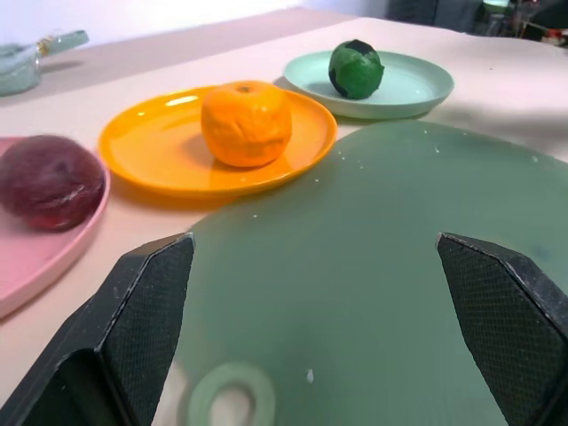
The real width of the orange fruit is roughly 70 millimeters.
